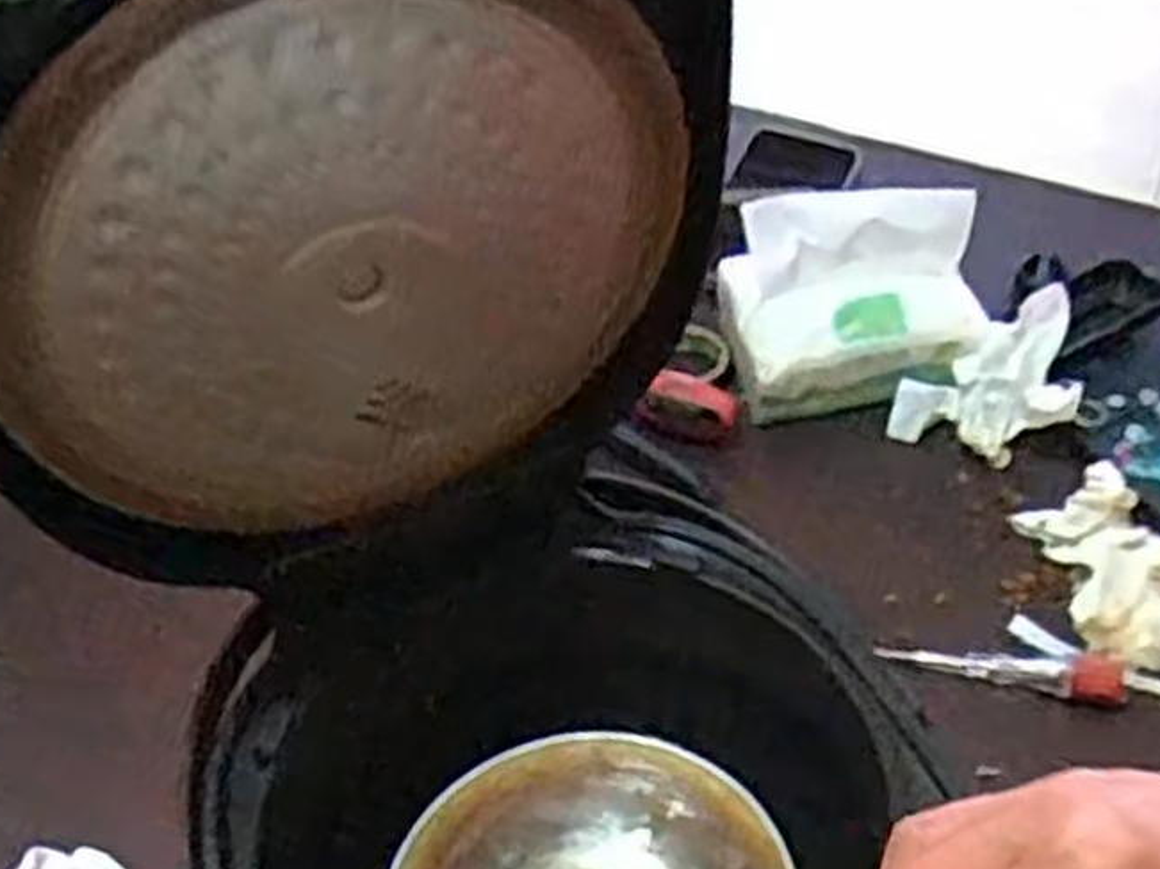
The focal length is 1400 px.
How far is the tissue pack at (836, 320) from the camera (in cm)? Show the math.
Edge pixels: (719, 313), (986, 313)
True size ~ 15.4 cm
Size in pixels = 986 - 719 = 267 px
Distance = focal length * true size / size in pixels = 1400 * 15.4 / 267 = 80.7 cm
